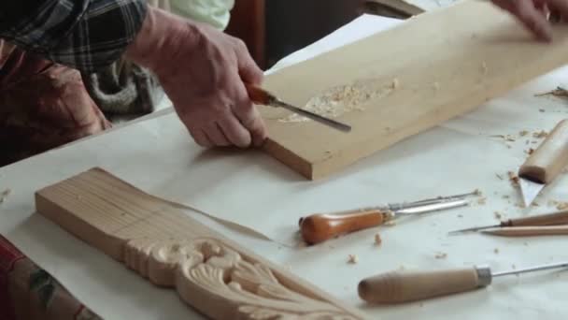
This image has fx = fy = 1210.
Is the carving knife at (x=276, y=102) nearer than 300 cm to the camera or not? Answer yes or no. yes
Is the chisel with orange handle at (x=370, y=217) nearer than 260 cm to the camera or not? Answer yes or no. yes
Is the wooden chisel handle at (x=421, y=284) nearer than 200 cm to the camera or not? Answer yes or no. yes
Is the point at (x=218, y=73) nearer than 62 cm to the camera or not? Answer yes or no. no
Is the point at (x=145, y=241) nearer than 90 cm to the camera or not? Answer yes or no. no
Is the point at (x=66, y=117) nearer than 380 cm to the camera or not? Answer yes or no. yes
